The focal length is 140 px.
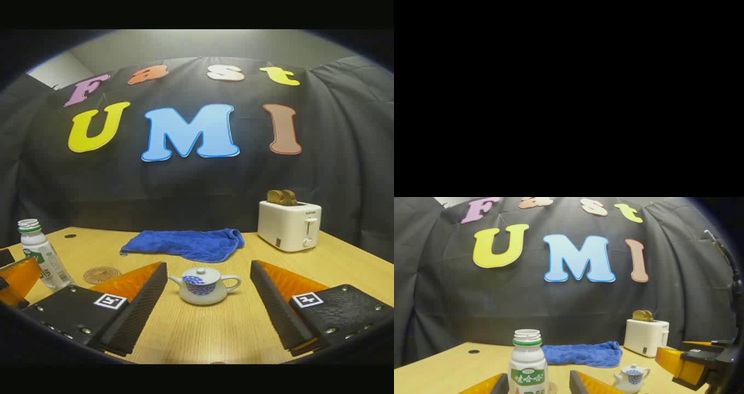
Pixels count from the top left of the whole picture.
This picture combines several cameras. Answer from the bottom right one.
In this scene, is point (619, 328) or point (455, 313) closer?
point (455, 313)

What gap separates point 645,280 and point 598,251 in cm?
37.6

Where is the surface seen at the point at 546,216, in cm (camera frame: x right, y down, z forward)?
(-10.1, -55.9, 72.4)

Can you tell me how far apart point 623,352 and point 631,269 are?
547 mm

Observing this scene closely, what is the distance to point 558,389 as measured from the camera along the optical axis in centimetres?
27.9

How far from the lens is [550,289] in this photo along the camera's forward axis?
2.196ft

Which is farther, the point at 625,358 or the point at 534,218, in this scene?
the point at 534,218

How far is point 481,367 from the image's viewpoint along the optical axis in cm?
33.5

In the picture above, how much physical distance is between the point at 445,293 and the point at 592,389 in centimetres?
81.4

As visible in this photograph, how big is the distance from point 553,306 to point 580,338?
0.230 m

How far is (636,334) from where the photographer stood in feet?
1.999

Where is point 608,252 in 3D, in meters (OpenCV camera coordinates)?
(0.245, -0.293, 0.768)

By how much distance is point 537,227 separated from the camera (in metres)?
0.704

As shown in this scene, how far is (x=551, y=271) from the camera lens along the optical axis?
2.177 feet

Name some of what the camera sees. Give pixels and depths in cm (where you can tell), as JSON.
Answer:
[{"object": "round woven coaster", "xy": [553, 389], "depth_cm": 28.1}, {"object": "white uncapped water bottle", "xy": [528, 377]}, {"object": "teapot", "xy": [632, 377], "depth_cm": 23.8}]

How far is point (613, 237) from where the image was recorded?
0.807m

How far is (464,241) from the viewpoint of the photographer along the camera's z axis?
23.64 inches

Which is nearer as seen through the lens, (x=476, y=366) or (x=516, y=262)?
(x=476, y=366)
